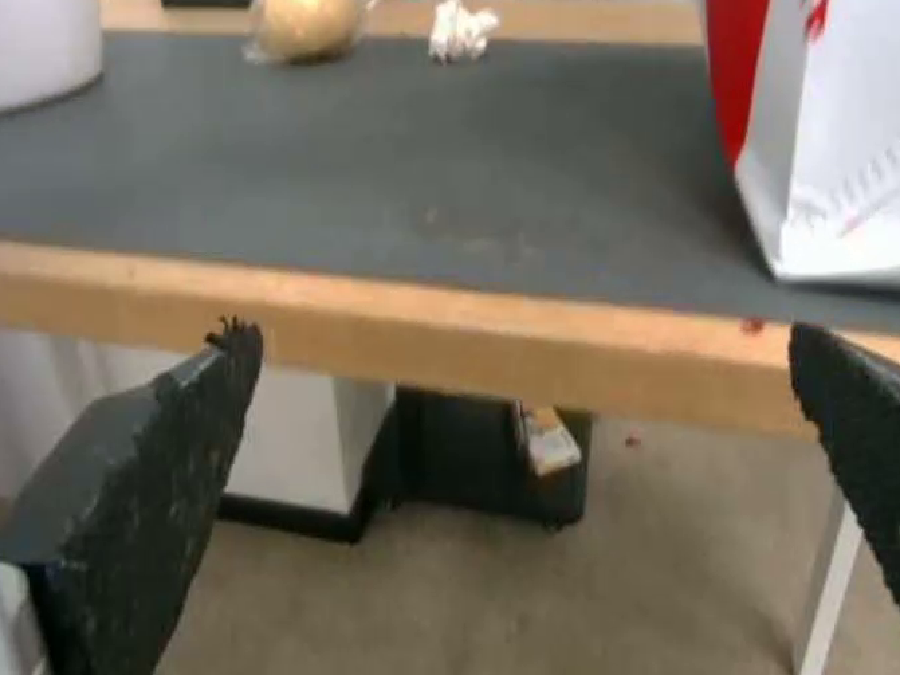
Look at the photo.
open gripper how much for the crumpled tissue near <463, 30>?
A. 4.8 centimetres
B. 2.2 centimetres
A
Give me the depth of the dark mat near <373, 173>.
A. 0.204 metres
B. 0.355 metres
B
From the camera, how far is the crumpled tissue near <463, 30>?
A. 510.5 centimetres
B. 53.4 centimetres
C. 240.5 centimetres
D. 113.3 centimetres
B
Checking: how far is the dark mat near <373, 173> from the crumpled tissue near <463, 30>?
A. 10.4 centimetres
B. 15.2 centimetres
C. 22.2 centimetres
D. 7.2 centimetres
C
